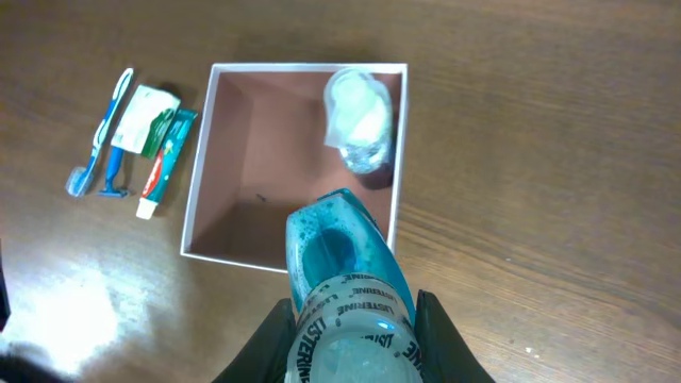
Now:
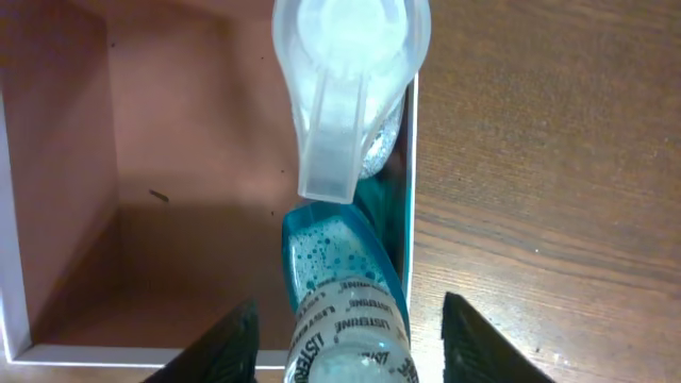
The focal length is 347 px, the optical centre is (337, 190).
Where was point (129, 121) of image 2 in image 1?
[253, 154]
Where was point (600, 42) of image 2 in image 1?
[548, 120]
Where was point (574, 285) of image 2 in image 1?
[539, 291]
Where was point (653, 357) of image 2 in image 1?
[617, 365]
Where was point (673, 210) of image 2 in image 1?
[618, 239]
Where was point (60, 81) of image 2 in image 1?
[229, 126]
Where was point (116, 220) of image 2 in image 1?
[234, 209]
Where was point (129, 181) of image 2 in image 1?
[246, 187]
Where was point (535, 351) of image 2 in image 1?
[510, 342]
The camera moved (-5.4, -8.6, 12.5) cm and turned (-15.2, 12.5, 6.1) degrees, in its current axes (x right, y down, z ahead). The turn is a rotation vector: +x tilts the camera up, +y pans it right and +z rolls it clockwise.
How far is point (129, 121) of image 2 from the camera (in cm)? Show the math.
Match in image 1: (253, 154)
Lens distortion: small
Corrected for the turn = (253, 154) rotated by (15.2, -12.5, -6.1) degrees = (148, 63)
Shift in y = 63 - 121 = -58 px
Pixels from centre = 63 - 190 = -127 px
Depth = (focal length · move down - pixels from centre · move ahead) / shift = (347 · (-8.6) - (-127) · 12.5) / (-58) = (-2984.2 - (-1587.5)) / (-58) = -1396.7 / (-58) = 24.1 cm
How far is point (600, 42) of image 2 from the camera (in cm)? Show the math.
Match in image 1: (548, 120)
Lens distortion: small
Corrected for the turn = (548, 120) rotated by (15.2, -12.5, -6.1) degrees = (457, 10)
Shift in x = 457 - 600 = -143 px
Pixels from centre = 457 - 337 = 120 px
Depth = (focal length · move right - pixels from centre · move ahead) / shift = (347 · (-5.4) - 120 · 12.5) / (-143) = (-1873.8 - 1500) / (-143) = -3373.8 / (-143) = 23.6 cm
